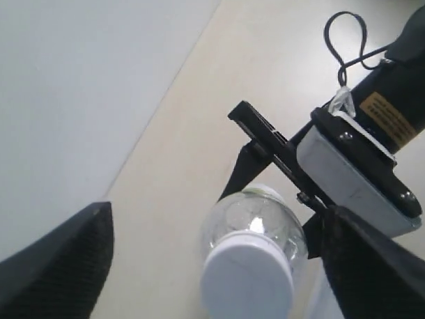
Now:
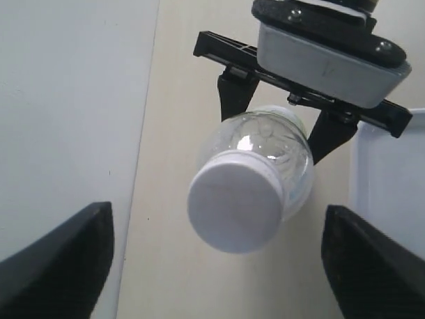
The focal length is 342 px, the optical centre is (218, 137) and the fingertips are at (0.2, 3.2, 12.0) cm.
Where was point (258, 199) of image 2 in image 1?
[273, 287]
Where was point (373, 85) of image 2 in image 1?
[387, 223]
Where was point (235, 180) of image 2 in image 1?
[256, 261]
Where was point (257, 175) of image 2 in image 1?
[278, 265]
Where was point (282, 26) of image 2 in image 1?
[333, 141]
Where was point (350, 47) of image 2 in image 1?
[383, 185]
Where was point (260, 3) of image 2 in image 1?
[320, 112]
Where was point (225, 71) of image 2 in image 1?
[249, 143]
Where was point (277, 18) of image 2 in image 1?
[331, 132]
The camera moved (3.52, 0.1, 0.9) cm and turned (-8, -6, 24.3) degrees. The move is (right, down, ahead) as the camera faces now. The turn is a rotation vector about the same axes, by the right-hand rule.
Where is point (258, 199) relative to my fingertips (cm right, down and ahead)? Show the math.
In image 1: (273, 287)
Lens distortion: small
With the camera's turn undone = (273, 287) rotated by (8, 6, -24.3) degrees = (353, 196)
Shift in x = 353 - 258 = 95 px
Pixels from centre = 353 - 218 = 135 px
Depth = (focal length * move right - pixels from centre * move ahead) / shift = (342 * 3.52 - 135 * 0.9) / 95 = (1203.84 - 121.5) / 95 = 1082.34 / 95 = 11.4 cm
Right of the camera = (x - centre x) * depth / focal length = (258 - 218) * 11.4 / 342 = 1.3 cm
Down from the camera = (y - centre y) * depth / focal length = (199 - 137) * 11.4 / 342 = 2.1 cm
From the fingertips = (right, down, depth) - fingertips = (1.3, 2.1, 11.4) - (0.2, 3.2, 12.0) = (1.1, -1.1, -0.6) cm
If I closed now, would that point be between the fingertips? maybe
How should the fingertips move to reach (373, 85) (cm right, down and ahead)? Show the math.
In image 1: (387, 223)
Lens distortion: small
With the camera's turn undone = (387, 223) rotated by (8, 6, -24.3) degrees = (443, 91)
Shift in x = 443 - 373 = 70 px
Pixels from centre = 443 - 218 = 225 px
Depth = (focal length * move right - pixels from centre * move ahead) / shift = (342 * 3.52 - 225 * 0.9) / 70 = (1203.84 - 202.5) / 70 = 1001.34 / 70 = 14.3 cm
Right of the camera = (x - centre x) * depth / focal length = (373 - 218) * 14.3 / 342 = 6.5 cm
Down from the camera = (y - centre y) * depth / focal length = (85 - 137) * 14.3 / 342 = -2.2 cm
From the fingertips = (right, down, depth) - fingertips = (6.5, -2.2, 14.3) - (0.2, 3.2, 12.0) = (6.3, -5.4, 2.3) cm
If I closed now, would that point be between the fingertips? no
